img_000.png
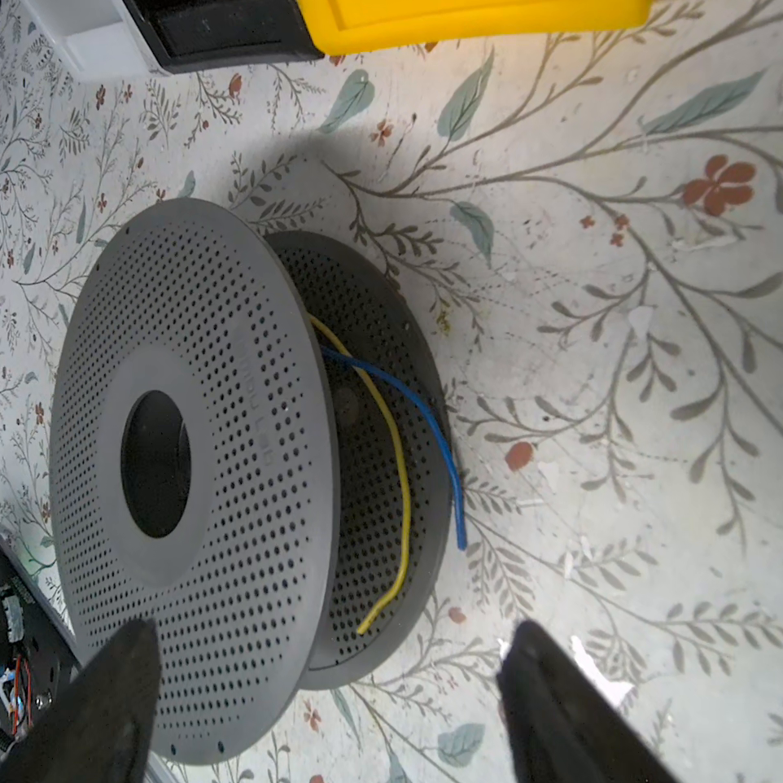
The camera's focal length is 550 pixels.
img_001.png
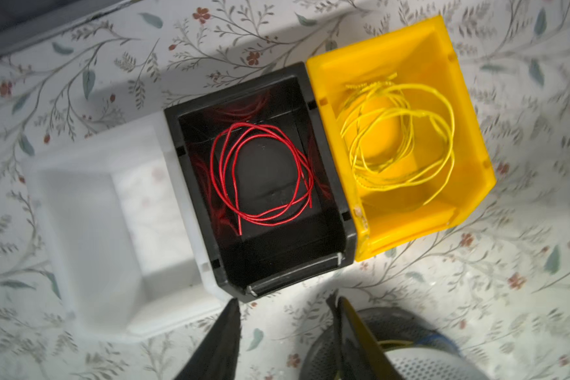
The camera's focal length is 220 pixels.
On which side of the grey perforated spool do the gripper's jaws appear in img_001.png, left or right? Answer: left
